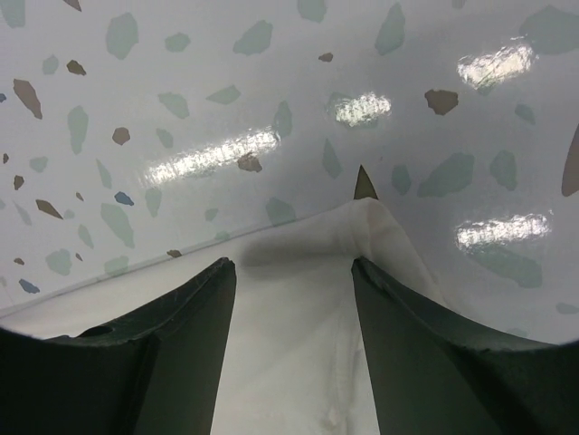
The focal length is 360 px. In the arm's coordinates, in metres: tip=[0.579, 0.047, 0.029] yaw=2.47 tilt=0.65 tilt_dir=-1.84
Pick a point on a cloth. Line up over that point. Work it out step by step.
Cloth: pixel (296, 380)
Spot straight below the gripper: (301, 255)
Gap right in the image ≈ -0.003 m
Gap up in the image ≈ -0.073 m
Image right, in the arm's axes = (cos(yaw), sin(yaw)) = (cos(2.47), sin(2.47)) = (-0.783, 0.622)
Image up, in the arm's axes = (-sin(yaw), cos(yaw)) = (-0.622, -0.783)
Move = gap right × image right + gap up × image up = -0.003 × (-0.783, 0.622) + (-0.073) × (-0.622, -0.783) = (0.048, 0.055) m
New position = tip + move = (0.579, 0.047) + (0.048, 0.055) = (0.627, 0.102) m
Length of the move = √(0.048² + 0.055²) = 0.073 m
Lined up to begin with (within 0.02 m)? 0.073 ≥ 0.02, so no
